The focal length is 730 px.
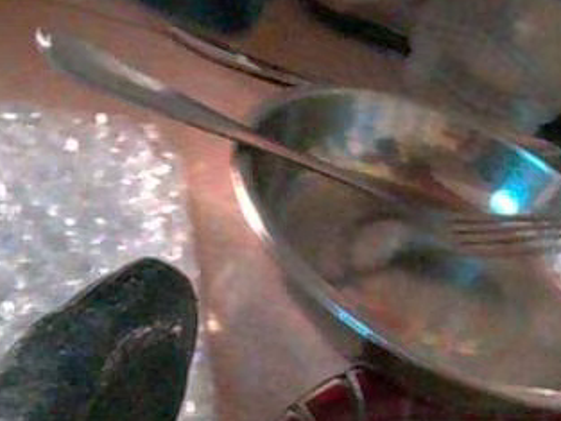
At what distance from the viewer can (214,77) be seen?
0.331m

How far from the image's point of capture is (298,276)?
0.201 meters

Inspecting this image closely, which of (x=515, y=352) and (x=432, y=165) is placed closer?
(x=515, y=352)

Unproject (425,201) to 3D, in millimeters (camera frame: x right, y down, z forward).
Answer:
(59, -3, 291)

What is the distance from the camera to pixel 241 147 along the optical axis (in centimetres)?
22.9

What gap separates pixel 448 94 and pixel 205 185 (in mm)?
185

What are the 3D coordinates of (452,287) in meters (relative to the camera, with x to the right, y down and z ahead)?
(0.064, 0.029, 0.265)

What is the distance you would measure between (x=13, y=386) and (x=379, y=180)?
0.760 ft

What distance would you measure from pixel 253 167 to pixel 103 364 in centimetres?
16.3

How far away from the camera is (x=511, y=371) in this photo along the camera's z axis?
0.236 m

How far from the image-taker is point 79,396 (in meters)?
0.068

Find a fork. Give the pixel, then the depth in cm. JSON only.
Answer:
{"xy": [246, 137], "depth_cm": 22.7}

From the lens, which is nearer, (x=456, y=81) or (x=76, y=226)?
(x=76, y=226)

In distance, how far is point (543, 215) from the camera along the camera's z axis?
0.934 feet

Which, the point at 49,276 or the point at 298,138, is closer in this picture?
the point at 49,276

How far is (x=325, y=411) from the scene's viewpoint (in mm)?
203

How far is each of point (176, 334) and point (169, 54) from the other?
10.05 inches

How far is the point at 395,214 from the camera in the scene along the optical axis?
0.285 metres
